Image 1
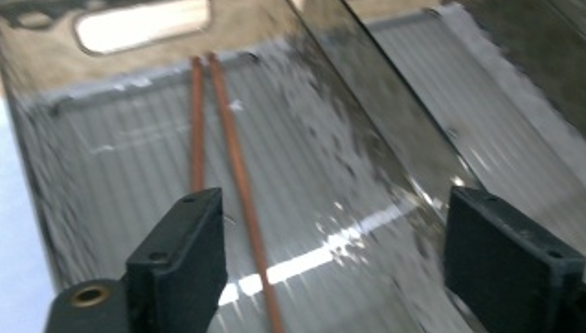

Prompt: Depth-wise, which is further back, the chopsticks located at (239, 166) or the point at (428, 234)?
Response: The chopsticks located at (239, 166)

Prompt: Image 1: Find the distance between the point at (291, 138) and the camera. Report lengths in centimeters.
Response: About 28.3cm

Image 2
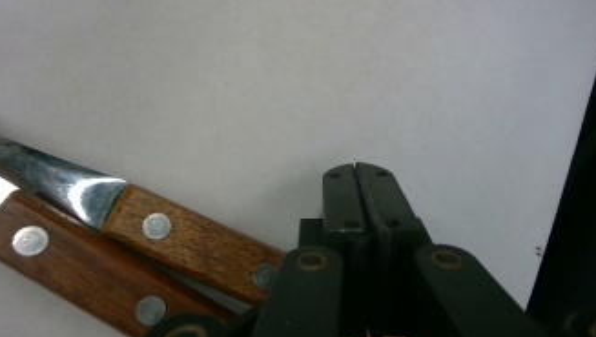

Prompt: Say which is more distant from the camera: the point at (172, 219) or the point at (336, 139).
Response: The point at (336, 139)

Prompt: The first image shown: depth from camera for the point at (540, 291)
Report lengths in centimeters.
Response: About 6.7cm

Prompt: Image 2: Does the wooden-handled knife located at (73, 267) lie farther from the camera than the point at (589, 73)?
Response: No

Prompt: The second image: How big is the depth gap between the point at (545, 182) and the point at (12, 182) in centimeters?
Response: About 3.5cm

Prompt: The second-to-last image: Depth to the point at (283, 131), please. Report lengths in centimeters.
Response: About 28.5cm

